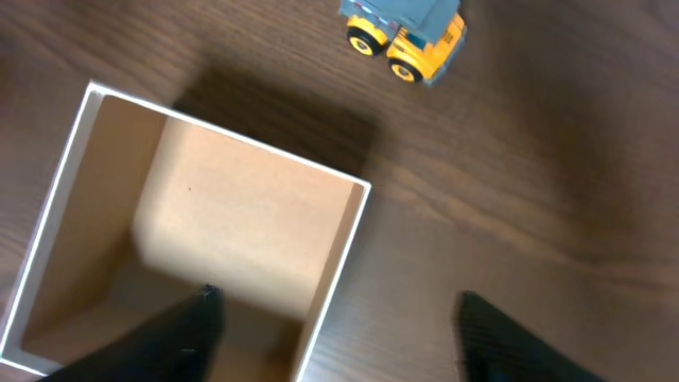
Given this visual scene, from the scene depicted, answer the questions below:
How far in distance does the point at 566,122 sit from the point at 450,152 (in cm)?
11.2

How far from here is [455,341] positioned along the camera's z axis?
0.324m

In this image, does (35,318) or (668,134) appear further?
(668,134)

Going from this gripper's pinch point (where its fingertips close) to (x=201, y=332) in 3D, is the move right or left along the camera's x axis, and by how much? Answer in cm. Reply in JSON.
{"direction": "left", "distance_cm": 3.4}

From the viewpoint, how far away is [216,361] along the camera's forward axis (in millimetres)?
278

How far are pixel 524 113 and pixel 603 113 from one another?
7.5 centimetres

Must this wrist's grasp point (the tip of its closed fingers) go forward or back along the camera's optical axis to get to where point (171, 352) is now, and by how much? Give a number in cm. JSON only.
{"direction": "back", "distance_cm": 2.3}

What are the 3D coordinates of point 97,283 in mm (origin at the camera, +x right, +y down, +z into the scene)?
(-202, 80, 288)

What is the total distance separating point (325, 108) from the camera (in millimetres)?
313

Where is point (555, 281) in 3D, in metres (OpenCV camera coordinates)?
(0.208, 0.087, 0.324)

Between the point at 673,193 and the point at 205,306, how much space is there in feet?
1.387

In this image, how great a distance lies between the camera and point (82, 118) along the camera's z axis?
20.7 centimetres

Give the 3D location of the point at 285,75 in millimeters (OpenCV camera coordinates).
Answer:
(-46, -103, 311)

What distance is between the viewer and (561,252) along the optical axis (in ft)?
1.058

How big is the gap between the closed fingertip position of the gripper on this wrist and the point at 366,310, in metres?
0.242

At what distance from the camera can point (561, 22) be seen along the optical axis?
314 mm

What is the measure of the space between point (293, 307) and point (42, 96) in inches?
11.69

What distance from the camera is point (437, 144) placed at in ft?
1.038

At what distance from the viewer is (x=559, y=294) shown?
324mm

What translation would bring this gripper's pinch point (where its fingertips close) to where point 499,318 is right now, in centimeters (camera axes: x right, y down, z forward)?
(3.6, -0.6, -1.9)

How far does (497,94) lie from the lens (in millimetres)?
316

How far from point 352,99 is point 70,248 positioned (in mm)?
247

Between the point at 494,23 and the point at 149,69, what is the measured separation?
31.7 centimetres

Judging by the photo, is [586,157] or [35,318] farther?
[586,157]

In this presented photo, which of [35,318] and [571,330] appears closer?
[35,318]
